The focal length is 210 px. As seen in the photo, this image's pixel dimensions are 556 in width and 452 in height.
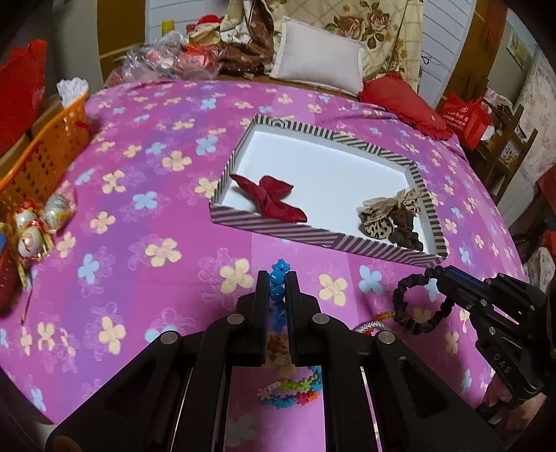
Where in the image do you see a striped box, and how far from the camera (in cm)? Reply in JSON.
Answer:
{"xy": [295, 228], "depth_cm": 22.9}

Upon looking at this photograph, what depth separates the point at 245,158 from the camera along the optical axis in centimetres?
32.5

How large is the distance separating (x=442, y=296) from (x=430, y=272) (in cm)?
16.7

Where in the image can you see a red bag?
(466, 118)

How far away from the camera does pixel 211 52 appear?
0.61m

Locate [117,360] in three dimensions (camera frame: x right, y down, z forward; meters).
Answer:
(-0.161, 0.135, 0.141)

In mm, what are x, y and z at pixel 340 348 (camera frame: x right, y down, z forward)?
(22, 41, 63)

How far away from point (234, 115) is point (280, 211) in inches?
12.35

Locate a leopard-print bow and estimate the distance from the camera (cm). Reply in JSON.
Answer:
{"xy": [378, 223], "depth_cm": 27.8}

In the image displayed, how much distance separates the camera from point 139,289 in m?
0.19

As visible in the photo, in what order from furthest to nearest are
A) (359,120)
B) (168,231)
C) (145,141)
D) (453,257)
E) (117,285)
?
(359,120), (145,141), (453,257), (168,231), (117,285)

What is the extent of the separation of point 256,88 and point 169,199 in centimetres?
46.6

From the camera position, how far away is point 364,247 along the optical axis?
23.7 centimetres

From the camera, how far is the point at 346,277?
237 millimetres

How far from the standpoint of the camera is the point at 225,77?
673 millimetres

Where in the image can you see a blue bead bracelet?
(278, 275)

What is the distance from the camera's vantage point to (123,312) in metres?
0.17

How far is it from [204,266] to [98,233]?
16.4 centimetres

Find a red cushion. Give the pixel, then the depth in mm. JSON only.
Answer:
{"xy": [403, 101], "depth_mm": 618}

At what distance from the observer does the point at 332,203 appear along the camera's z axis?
0.30 meters

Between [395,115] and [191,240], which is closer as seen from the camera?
[191,240]

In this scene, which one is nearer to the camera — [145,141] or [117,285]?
[117,285]

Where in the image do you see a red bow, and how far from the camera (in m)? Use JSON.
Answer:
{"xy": [271, 198], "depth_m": 0.235}
